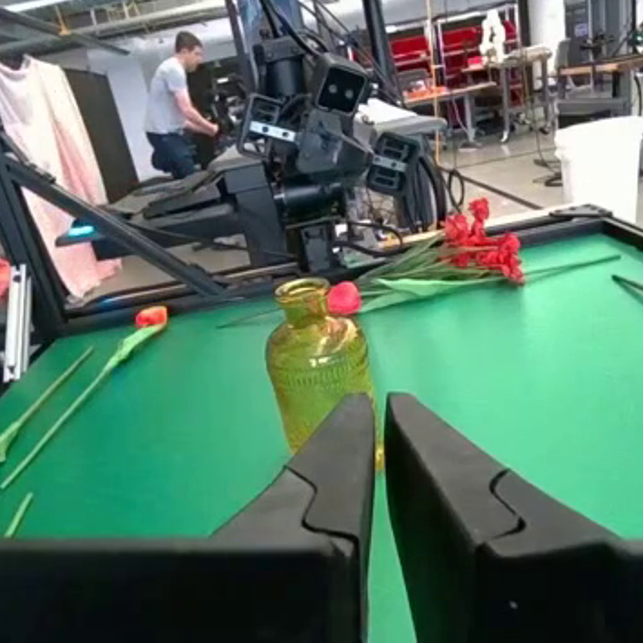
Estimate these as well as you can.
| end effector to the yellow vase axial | 0.228 m. |
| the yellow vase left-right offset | Left 0.014 m. |
